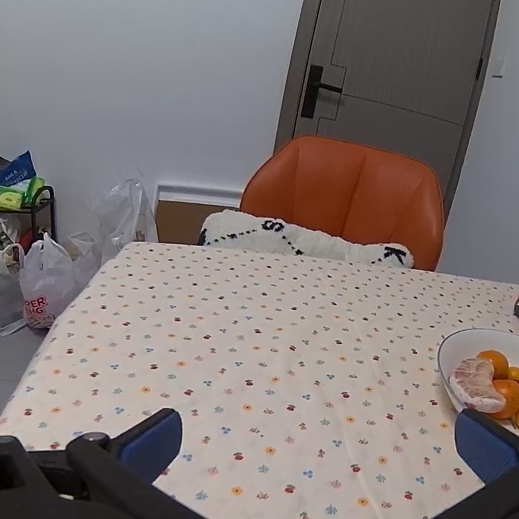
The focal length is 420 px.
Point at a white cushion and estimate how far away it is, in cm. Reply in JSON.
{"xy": [309, 239], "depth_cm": 89.0}
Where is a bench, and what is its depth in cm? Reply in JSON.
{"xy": [270, 343], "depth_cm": 42.5}
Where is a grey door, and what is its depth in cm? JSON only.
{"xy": [398, 42], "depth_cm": 149.7}
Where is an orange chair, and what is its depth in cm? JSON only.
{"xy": [345, 192], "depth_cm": 96.4}
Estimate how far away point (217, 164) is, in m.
1.674
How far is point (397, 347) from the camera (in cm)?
46.1
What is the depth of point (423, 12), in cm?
143.3
